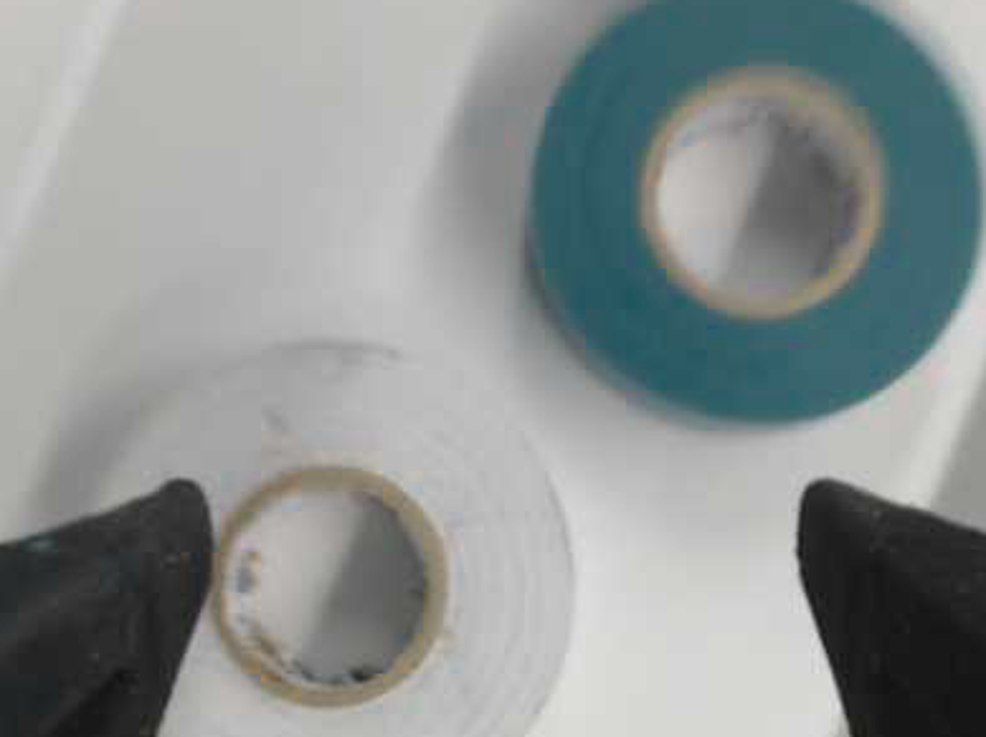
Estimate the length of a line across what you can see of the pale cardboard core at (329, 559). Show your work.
True size ≈ 3.8 cm
Edge pixels: (329, 467), (329, 705)
Size in the image = 705 − 467 = 238 px
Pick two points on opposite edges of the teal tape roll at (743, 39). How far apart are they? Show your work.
True size ≈ 6.9 cm
Edge pixels: (533, 198), (979, 198)
Size in the image = 979 − 533 = 446 px
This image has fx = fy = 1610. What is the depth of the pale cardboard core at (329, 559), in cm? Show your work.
Depth = focal length × true size ÷ size in the image = 1610 × 3.8 ÷ 238 = 25.7 cm
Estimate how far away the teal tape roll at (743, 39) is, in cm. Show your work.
Depth = focal length × true size ÷ size in the image = 1610 × 6.9 ÷ 446 = 24.9 cm
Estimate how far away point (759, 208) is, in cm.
26.6
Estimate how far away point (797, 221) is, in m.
0.27
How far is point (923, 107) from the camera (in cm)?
24.8
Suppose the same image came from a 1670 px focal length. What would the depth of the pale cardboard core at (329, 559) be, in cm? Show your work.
Depth = focal length × true size ÷ size in the image = 1670 × 3.8 ÷ 238 = 26.7 cm
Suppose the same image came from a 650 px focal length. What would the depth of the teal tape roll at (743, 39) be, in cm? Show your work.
Depth = focal length × true size ÷ size in the image = 650 × 6.9 ÷ 446 = 10.1 cm
